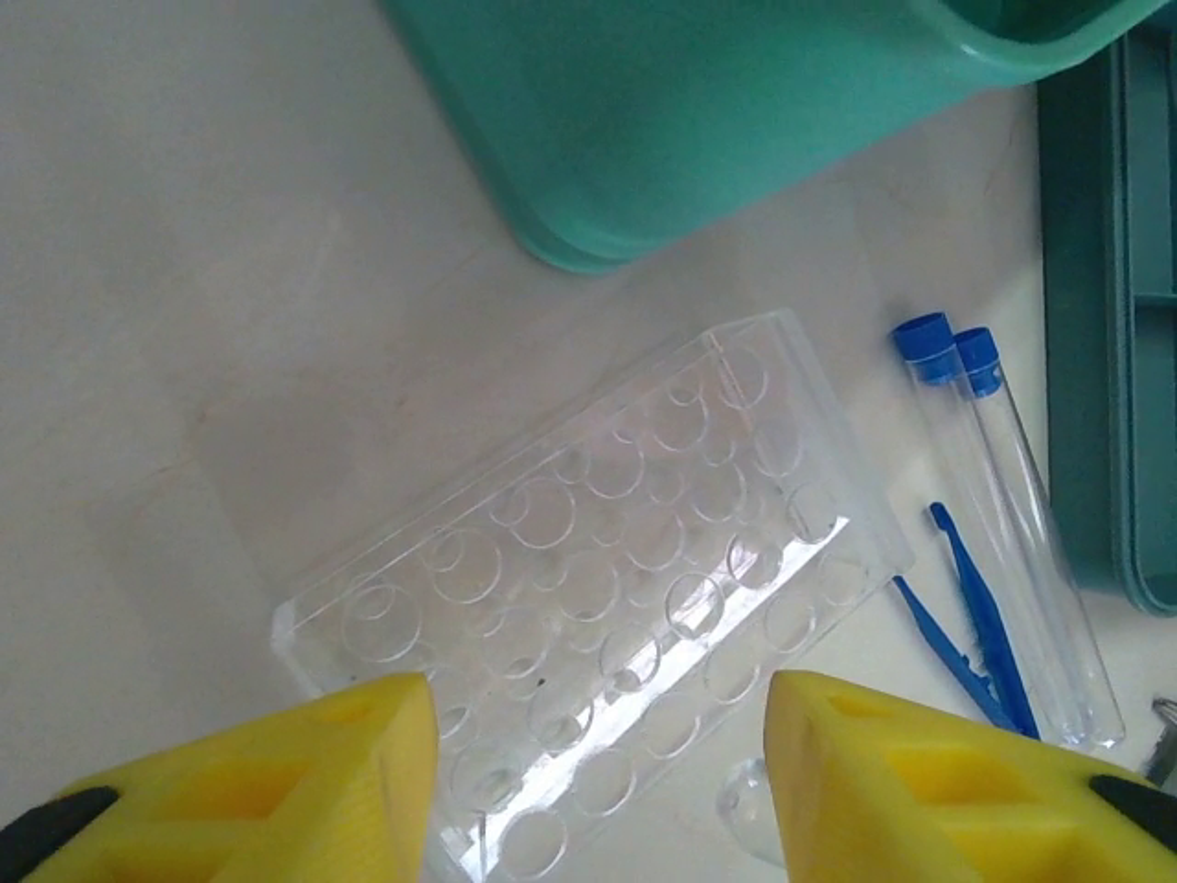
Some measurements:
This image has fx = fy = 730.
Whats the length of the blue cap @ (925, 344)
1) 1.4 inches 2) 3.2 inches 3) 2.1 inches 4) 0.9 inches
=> 4
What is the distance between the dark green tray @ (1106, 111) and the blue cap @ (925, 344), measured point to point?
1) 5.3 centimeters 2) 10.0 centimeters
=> 2
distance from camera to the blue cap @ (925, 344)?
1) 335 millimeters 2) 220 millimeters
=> 2
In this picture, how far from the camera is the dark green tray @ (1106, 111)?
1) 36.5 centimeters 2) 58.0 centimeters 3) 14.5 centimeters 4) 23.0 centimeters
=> 4
